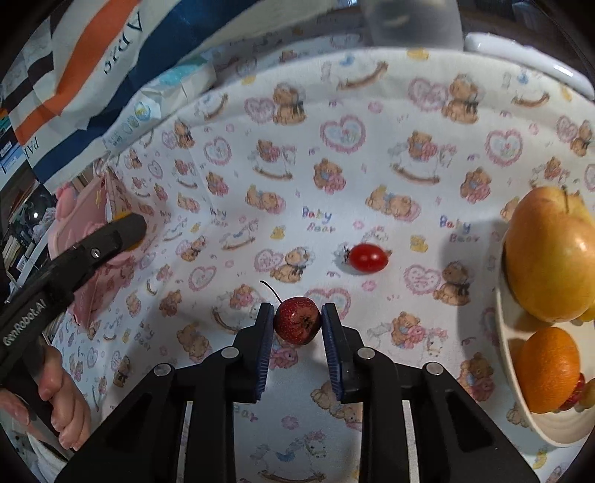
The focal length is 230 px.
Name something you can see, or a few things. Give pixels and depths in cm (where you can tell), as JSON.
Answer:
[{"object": "cherry tomato", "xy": [368, 257], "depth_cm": 15.6}, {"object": "cream plate", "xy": [556, 427]}, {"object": "large yellow apple", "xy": [550, 260]}, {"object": "small dark-red fruit", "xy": [298, 325], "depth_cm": 11.2}]

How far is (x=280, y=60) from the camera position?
0.638 ft

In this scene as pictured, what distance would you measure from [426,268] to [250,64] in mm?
305

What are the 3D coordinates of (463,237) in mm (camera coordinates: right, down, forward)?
(141, -11, 156)

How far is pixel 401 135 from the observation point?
140 mm

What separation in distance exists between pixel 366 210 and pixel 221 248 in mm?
155

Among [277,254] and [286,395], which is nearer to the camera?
[286,395]

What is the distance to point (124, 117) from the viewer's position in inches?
7.41

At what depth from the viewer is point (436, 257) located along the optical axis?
0.511 feet

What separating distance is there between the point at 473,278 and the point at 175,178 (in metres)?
0.347

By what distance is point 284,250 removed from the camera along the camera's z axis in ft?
0.684

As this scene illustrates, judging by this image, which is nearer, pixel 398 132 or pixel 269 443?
pixel 269 443

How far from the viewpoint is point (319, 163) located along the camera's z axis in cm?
18.7

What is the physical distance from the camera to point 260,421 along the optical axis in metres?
0.115

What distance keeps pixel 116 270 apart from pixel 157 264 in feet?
0.474

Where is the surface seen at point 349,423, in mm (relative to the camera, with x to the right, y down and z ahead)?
(30, 100, 102)

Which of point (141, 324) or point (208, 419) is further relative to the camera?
point (141, 324)

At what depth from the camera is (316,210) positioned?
0.220 m
